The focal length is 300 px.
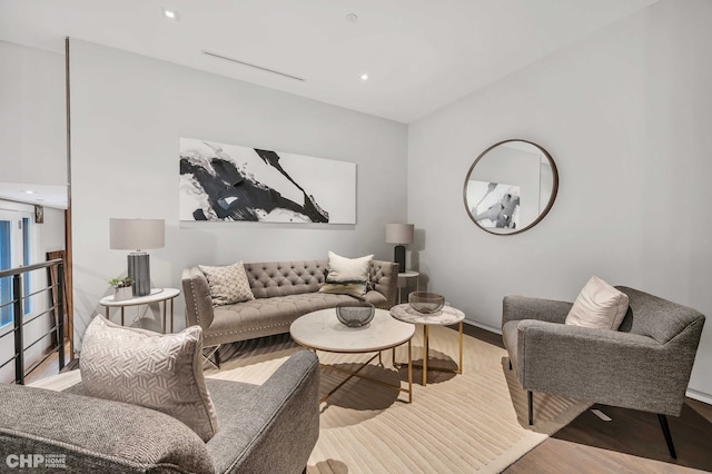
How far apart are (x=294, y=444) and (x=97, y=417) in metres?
0.72

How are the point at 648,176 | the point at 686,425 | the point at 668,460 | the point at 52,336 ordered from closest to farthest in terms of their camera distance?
1. the point at 668,460
2. the point at 686,425
3. the point at 648,176
4. the point at 52,336

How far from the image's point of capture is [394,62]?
2.98 metres

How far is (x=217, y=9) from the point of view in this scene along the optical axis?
89.3 inches

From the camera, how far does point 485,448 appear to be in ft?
5.28

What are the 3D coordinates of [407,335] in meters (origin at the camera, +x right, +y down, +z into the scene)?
(0.35, 0.66, 2.02)

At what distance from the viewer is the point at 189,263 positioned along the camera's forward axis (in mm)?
3146

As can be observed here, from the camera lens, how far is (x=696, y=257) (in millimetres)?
2068

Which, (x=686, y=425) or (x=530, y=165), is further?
(x=530, y=165)

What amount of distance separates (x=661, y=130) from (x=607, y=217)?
70 centimetres

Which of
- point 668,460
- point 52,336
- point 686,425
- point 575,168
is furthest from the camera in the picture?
point 52,336

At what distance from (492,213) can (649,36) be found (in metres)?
1.79

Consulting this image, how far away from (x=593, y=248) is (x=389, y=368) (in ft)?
6.59

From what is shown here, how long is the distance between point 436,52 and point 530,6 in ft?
2.57

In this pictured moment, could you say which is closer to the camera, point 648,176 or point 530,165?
point 648,176

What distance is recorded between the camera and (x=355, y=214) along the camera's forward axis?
4.12 m

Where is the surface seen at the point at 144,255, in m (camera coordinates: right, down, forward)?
(-1.81, 0.16, 2.58)

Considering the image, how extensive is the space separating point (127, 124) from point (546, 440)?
4.06 meters

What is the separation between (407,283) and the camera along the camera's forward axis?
4.36 meters

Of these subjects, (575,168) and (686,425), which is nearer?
(686,425)

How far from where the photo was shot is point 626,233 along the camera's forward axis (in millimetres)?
2393

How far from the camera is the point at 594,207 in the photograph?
2.57 m

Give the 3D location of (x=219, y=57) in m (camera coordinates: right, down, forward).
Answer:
(-1.31, -1.72, 2.90)
